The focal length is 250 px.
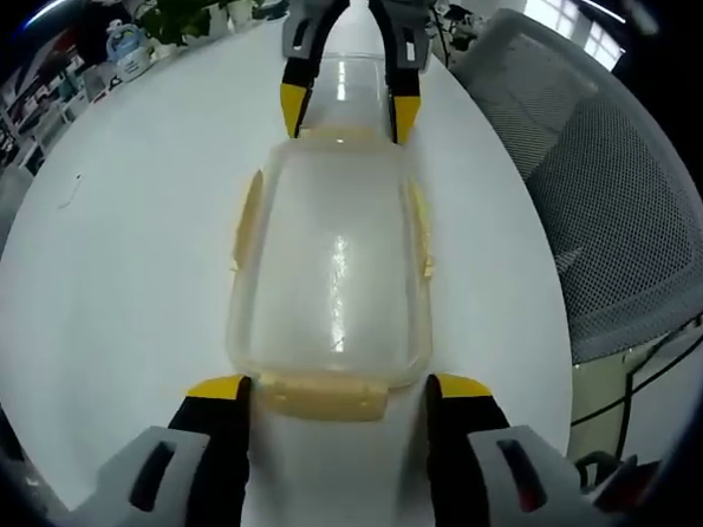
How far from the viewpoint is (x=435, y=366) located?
12.4 cm

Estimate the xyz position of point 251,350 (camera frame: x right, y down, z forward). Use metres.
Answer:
(-0.055, 0.048, 0.124)

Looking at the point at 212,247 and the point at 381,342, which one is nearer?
the point at 381,342

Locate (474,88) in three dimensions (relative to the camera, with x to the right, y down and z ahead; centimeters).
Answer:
(18.4, -26.1, 27.1)

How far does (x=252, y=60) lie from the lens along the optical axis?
0.965 ft

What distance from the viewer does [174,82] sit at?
0.291m

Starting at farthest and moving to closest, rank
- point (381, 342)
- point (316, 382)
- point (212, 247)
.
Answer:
point (212, 247) > point (381, 342) > point (316, 382)

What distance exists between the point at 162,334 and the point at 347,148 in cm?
19.5

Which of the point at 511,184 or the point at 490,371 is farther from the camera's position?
the point at 511,184

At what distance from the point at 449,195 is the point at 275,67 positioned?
12.38 inches

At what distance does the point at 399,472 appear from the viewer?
9.8 centimetres

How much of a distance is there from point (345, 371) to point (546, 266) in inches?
6.53

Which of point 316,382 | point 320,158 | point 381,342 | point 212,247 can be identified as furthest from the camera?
point 320,158

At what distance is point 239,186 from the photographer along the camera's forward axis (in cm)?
17.1

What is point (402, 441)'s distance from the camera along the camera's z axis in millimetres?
107

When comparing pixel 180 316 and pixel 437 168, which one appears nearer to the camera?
pixel 180 316

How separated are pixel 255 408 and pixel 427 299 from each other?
0.114 metres

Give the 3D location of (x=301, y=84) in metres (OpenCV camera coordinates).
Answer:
(-0.037, -0.133, 0.149)

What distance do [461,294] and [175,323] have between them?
18.0 cm

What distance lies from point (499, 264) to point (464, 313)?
0.047m

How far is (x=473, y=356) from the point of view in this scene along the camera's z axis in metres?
0.126

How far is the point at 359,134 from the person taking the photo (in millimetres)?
196

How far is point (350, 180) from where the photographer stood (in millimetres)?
174
